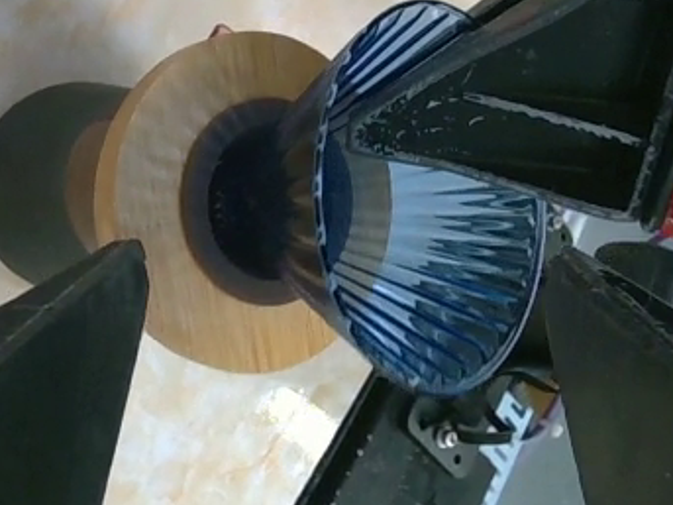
### What's the z-distance of pixel (x=411, y=407) from the camera (centimetres)?
The estimated depth of pixel (x=411, y=407) from the camera is 46.7 centimetres.

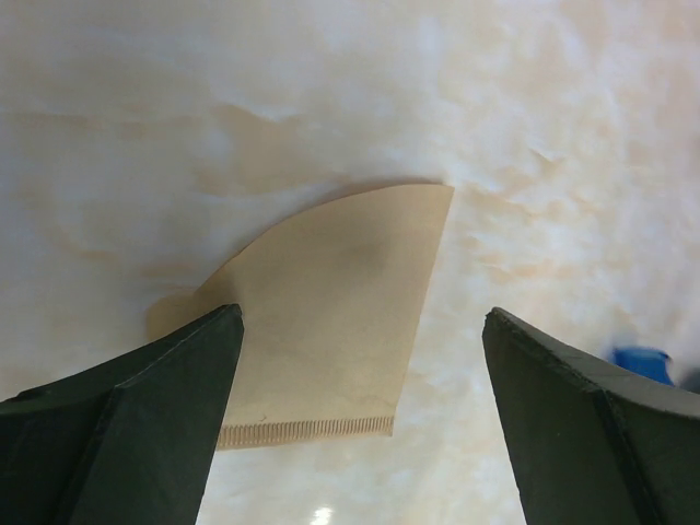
### What's the z-distance of pixel (x=104, y=42) from the camera (centimetres)?
The estimated depth of pixel (x=104, y=42) from the camera is 11.3 centimetres.

